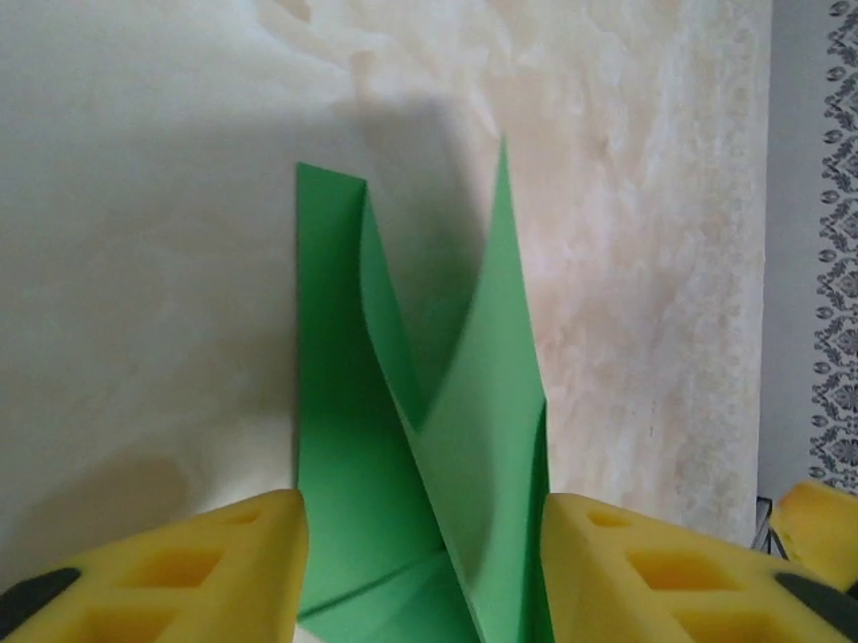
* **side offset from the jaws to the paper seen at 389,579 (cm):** 0.9 to the left
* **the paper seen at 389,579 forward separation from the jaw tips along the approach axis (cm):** 2.4
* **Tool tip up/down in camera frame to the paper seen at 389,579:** down
